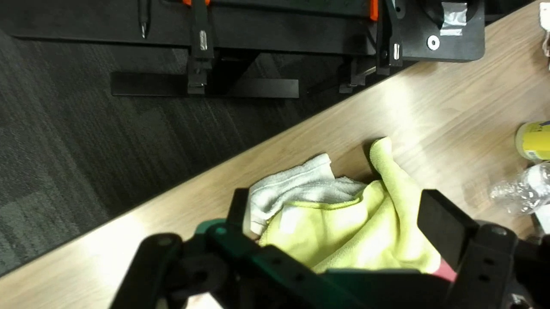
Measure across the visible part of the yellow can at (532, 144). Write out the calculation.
Physical span ≈ 6.8 cm
Endpoints: (532, 122), (532, 161)
Span in pixels = 161 - 122 = 39 px
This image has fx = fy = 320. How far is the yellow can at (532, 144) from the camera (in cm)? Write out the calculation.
Depth = focal length * physical span / span in pixels = 320 * 6.8 / 39 = 55.8 cm
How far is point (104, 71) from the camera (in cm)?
100.8
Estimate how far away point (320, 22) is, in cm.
38.9
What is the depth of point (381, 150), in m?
0.437
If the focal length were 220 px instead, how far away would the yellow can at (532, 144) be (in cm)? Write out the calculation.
Depth = focal length * physical span / span in pixels = 220 * 6.8 / 39 = 38.4 cm
